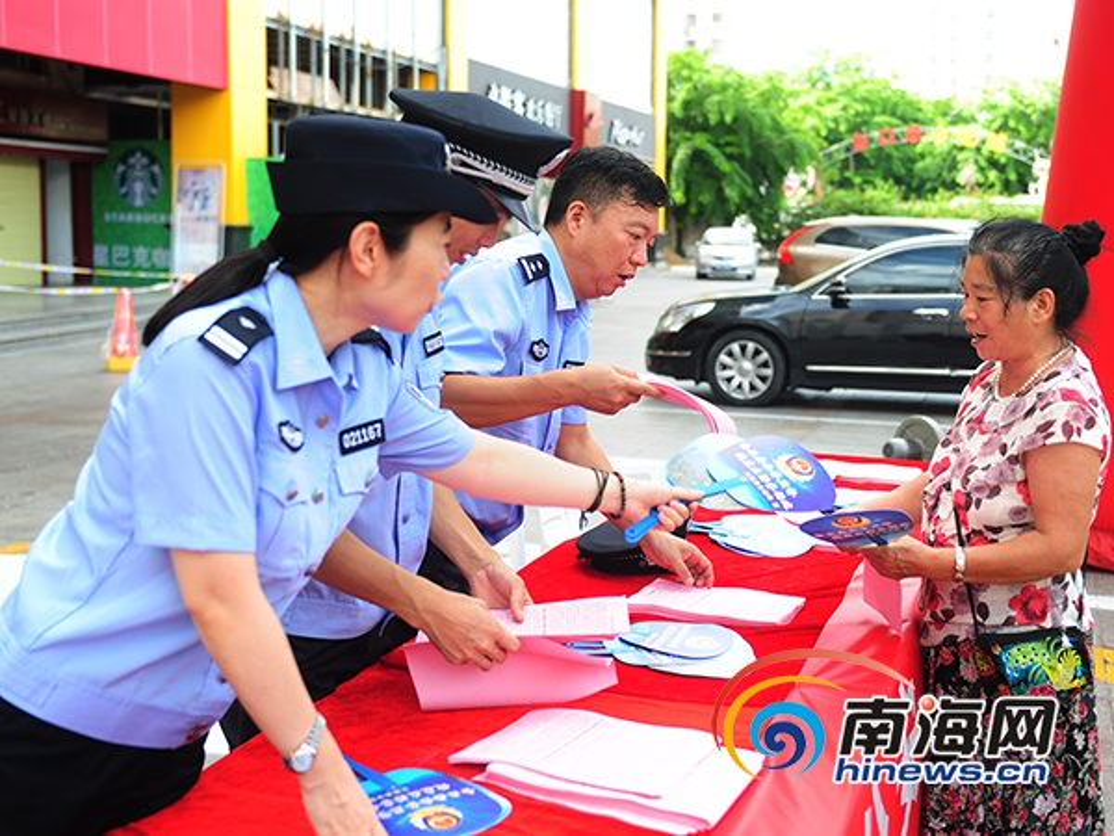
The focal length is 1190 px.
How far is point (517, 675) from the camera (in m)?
1.919
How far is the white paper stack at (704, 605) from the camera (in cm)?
251.2
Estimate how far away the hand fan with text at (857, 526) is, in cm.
206.2
